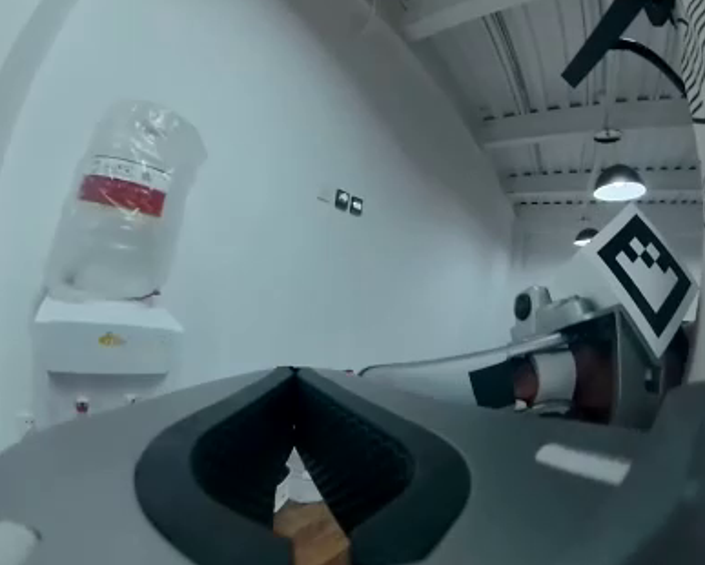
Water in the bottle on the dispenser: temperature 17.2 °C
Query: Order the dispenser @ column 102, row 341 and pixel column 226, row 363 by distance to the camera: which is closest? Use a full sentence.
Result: Comparing the dispenser @ column 102, row 341 and pixel column 226, row 363, the smaller distance from the camera belongs to the dispenser @ column 102, row 341.
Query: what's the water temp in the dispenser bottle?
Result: The water in the dispenser bottle is at 17.2 °C.
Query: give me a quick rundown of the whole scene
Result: A dark gripper fills the bottom of the view, in a room with white walls. On the left there's a white water dispenser with a large clear bottle on top, and on the right a device with a black and white square marker. Dome-shaped lamps hang from the ceiling in the background.
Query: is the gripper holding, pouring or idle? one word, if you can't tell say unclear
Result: Unclear
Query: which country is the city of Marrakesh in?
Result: Marrakesh is in Morocco.
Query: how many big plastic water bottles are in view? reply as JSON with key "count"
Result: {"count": 1}
